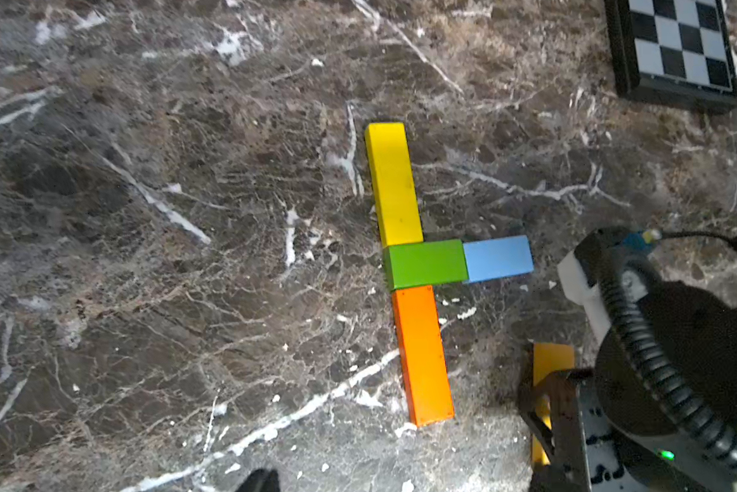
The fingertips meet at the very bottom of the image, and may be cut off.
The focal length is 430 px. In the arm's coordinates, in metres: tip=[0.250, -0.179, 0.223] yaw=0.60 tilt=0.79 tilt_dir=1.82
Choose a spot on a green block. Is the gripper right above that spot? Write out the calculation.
Green block: pixel (432, 263)
Spot straight below the gripper: (298, 405)
Offset right in the picture ≈ 0.091 m
Offset up in the picture ≈ 0.093 m
Picture right, in the arm's axes = (cos(yaw), sin(yaw)) = (cos(0.60), sin(0.60)) = (0.825, 0.565)
Picture up, in the arm's axes = (-sin(yaw), cos(yaw)) = (-0.565, 0.825)
Move = offset right · picture right + offset up · picture up = 0.091 · (0.825, 0.565) + 0.093 · (-0.565, 0.825) = (0.023, 0.128) m
Target = tip + move = (0.250, -0.179) + (0.023, 0.128) = (0.273, -0.051) m
Distance to move = √(0.023² + 0.128²) = 0.130 m
Lined up (within 0.02 m)? 0.130 ≥ 0.02, so no
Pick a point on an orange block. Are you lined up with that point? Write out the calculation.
Orange block: pixel (428, 390)
Spot straight below the gripper: (298, 405)
Offset right in the picture ≈ 0.088 m
Offset up in the picture ≈ 0.008 m
Picture right, in the arm's axes = (cos(yaw), sin(yaw)) = (cos(0.60), sin(0.60)) = (0.825, 0.565)
Picture up, in the arm's axes = (-sin(yaw), cos(yaw)) = (-0.565, 0.825)
Move = offset right · picture right + offset up · picture up = 0.088 · (0.825, 0.565) + 0.008 · (-0.565, 0.825) = (0.068, 0.056) m
Target = tip + move = (0.250, -0.179) + (0.068, 0.056) = (0.318, -0.123) m
Distance to move = √(0.068² + 0.056²) = 0.088 m
Lined up (within 0.02 m)? 0.088 ≥ 0.02, so no
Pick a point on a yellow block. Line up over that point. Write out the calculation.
Yellow block: pixel (385, 133)
Spot straight below the gripper: (298, 405)
Offset right in the picture ≈ 0.055 m
Offset up in the picture ≈ 0.187 m
Picture right, in the arm's axes = (cos(yaw), sin(yaw)) = (cos(0.60), sin(0.60)) = (0.825, 0.565)
Picture up, in the arm's axes = (-sin(yaw), cos(yaw)) = (-0.565, 0.825)
Move = offset right · picture right + offset up · picture up = 0.055 · (0.825, 0.565) + 0.187 · (-0.565, 0.825) = (-0.060, 0.185) m
Target = tip + move = (0.250, -0.179) + (-0.060, 0.185) = (0.190, 0.006) m
Distance to move = √((-0.060)² + 0.185²) = 0.194 m
Lined up before moving (within 0.02 m)? 0.194 ≥ 0.02, so no
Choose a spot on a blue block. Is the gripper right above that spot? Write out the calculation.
Blue block: pixel (500, 258)
Spot straight below the gripper: (298, 405)
Offset right in the picture ≈ 0.150 m
Offset up in the picture ≈ 0.101 m
Picture right, in the arm's axes = (cos(yaw), sin(yaw)) = (cos(0.60), sin(0.60)) = (0.825, 0.565)
Picture up, in the arm's axes = (-sin(yaw), cos(yaw)) = (-0.565, 0.825)
Move = offset right · picture right + offset up · picture up = 0.150 · (0.825, 0.565) + 0.101 · (-0.565, 0.825) = (0.067, 0.168) m
Target = tip + move = (0.250, -0.179) + (0.067, 0.168) = (0.317, -0.011) m
Distance to move = √(0.067² + 0.168²) = 0.181 m
Lined up (within 0.02 m)? 0.181 ≥ 0.02, so no
